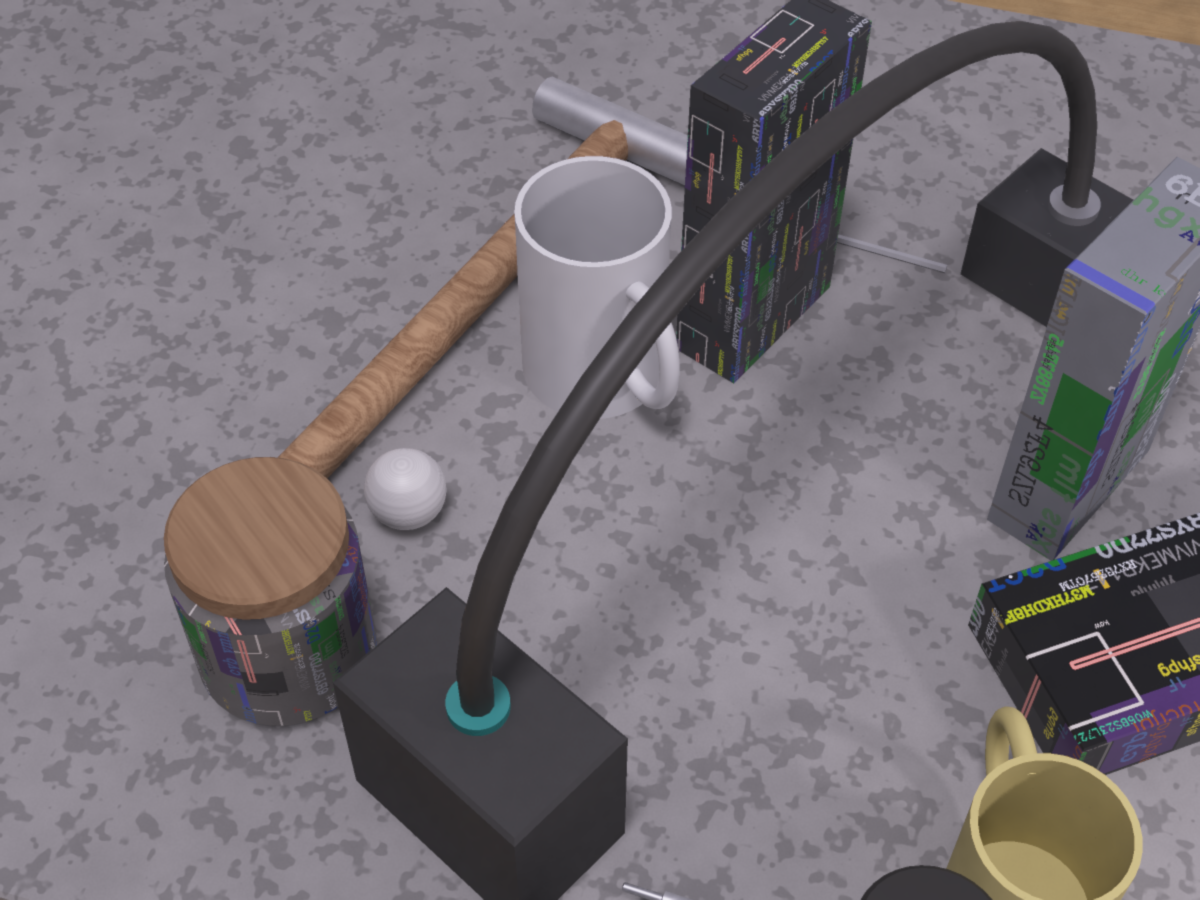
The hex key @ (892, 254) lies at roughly 95 cm from the camera.
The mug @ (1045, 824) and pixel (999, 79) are 51 cm apart.
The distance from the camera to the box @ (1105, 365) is 72 cm.
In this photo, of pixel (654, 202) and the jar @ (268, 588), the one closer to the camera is the jar @ (268, 588).
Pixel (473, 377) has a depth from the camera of 90 cm.
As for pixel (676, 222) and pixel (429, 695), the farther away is pixel (676, 222).
